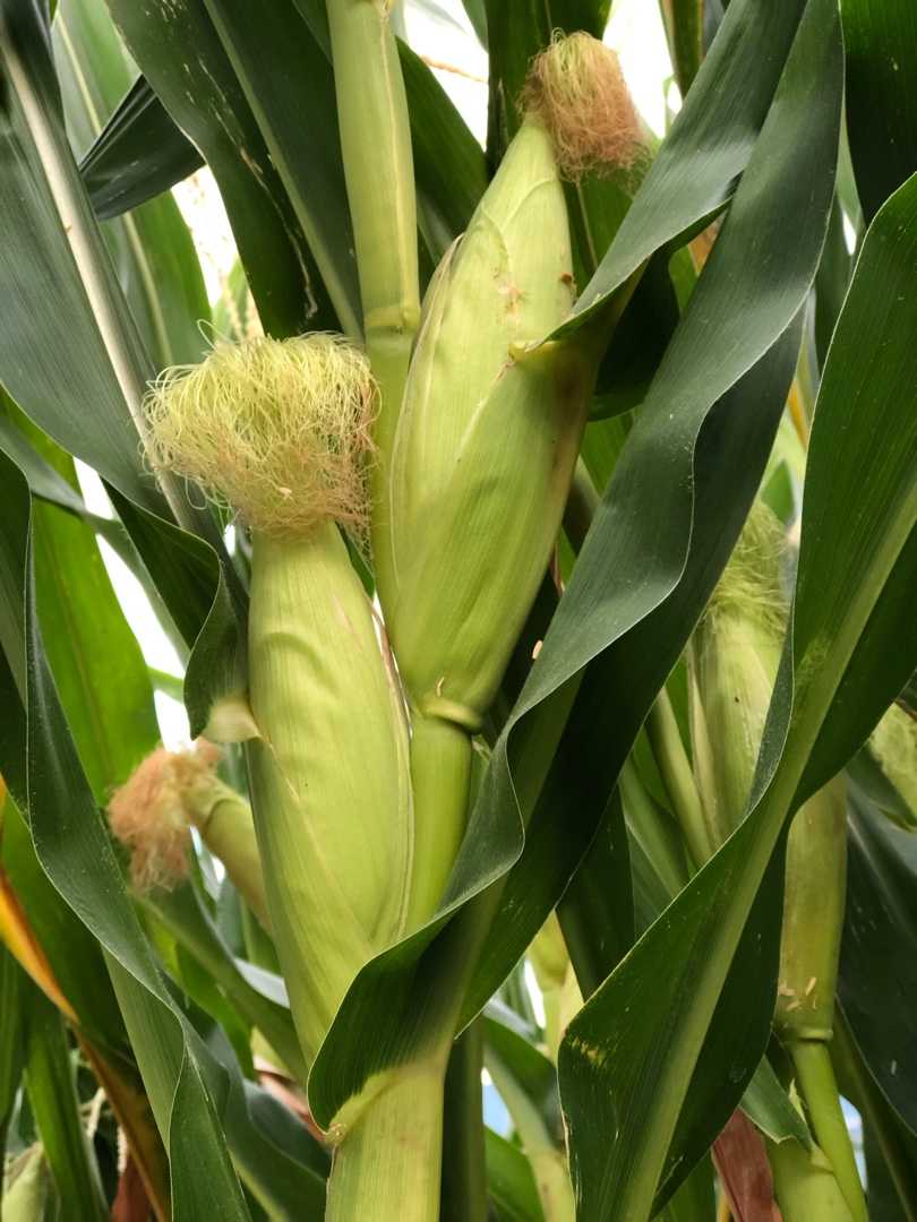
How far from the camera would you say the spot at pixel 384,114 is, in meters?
The camera is 0.764 meters from the spot at pixel 384,114.
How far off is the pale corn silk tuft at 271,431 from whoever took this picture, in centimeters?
Looks like 73.8 centimeters.
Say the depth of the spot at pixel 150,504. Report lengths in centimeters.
About 77.5 centimeters from the camera.
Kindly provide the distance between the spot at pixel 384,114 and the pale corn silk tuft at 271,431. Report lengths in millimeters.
Straight line: 124 millimeters.
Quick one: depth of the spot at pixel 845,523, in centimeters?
It's about 68.7 centimeters away.
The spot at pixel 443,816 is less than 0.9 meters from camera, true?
Yes.
